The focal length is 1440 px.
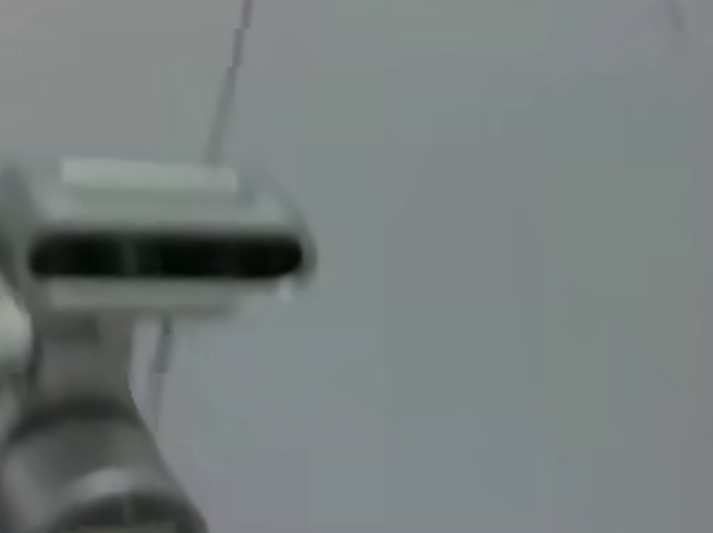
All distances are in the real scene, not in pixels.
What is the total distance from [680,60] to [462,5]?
0.13m

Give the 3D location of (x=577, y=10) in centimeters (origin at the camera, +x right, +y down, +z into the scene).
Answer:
(12.5, -14.4, 81.2)

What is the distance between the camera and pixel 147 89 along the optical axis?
2.526ft

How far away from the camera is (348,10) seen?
0.79 metres

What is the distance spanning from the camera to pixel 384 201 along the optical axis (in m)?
0.80

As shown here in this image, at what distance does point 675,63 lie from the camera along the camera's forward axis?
0.83 m

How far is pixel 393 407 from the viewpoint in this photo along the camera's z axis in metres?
0.82

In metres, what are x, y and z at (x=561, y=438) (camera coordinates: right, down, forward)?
(0.119, 0.101, 0.842)

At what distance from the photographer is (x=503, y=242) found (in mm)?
820

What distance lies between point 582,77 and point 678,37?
0.06 metres

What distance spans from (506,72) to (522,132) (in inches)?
1.38

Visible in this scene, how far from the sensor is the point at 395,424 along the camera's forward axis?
820 millimetres

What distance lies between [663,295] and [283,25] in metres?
0.27

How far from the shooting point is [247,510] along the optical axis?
80.8cm

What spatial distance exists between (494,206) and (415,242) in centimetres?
5.0

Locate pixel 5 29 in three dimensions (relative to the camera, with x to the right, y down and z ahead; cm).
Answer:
(-18.0, -12.2, 75.3)

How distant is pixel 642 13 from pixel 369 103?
16.7 cm

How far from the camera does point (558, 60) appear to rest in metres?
0.81
